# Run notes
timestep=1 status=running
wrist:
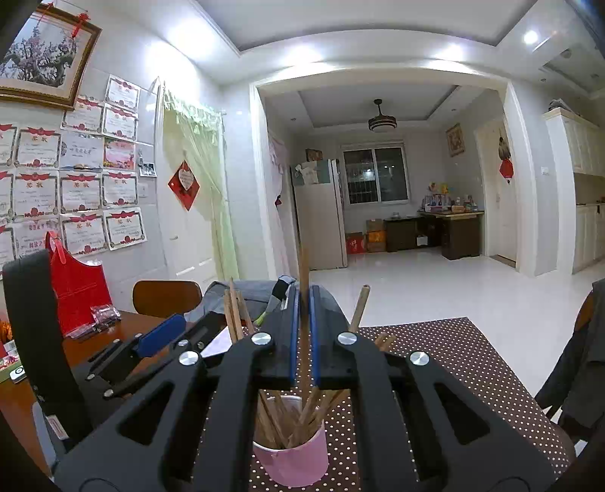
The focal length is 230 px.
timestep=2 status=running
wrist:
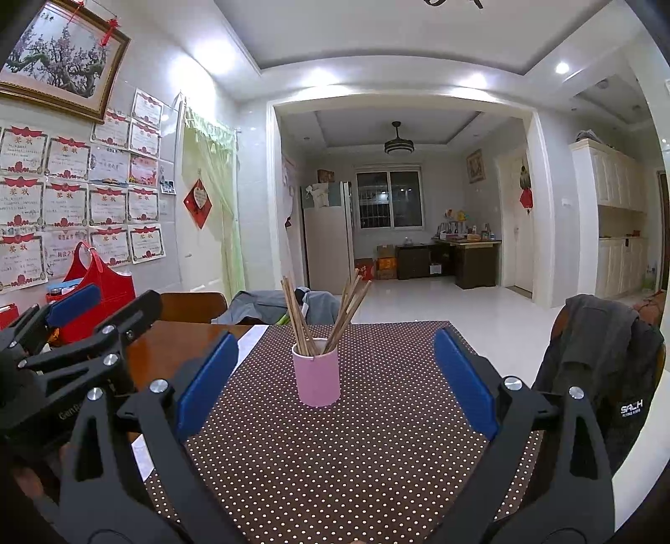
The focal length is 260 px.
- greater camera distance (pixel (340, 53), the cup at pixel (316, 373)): pixel (340, 53)
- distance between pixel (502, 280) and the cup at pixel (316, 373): 3.8 m
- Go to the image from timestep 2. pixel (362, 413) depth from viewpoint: 0.4 m
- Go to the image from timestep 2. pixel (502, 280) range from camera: 3.3 m
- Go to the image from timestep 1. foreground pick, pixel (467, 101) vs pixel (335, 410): pixel (335, 410)
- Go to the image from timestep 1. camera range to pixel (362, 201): 4.6 m
